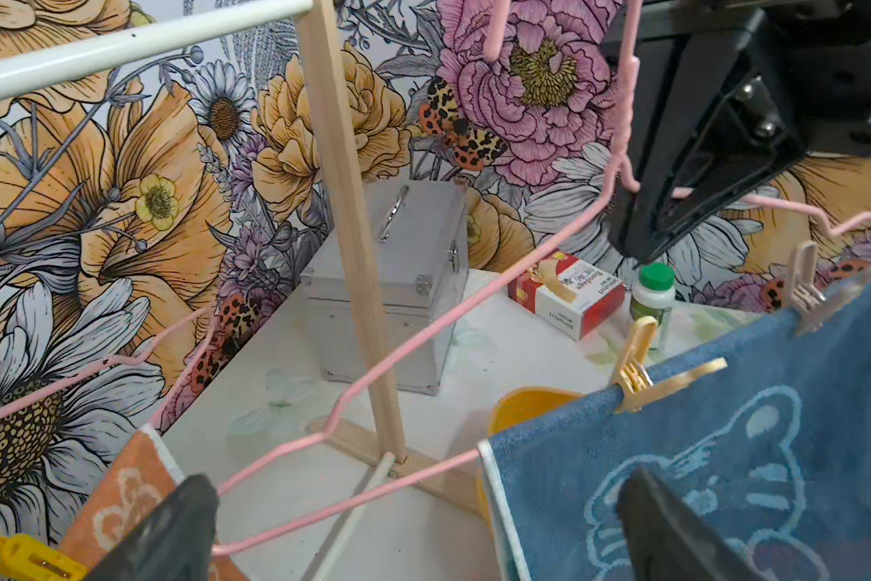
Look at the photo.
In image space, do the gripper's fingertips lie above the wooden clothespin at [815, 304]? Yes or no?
no
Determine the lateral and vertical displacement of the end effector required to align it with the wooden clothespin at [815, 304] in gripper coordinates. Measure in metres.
0.21 metres right, 0.07 metres down
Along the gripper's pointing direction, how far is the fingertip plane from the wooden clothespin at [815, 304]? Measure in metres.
0.15 metres
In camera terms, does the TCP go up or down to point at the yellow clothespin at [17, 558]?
down
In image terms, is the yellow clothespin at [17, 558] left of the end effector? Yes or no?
yes
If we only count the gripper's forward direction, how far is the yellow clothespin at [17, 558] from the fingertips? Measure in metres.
0.08 metres
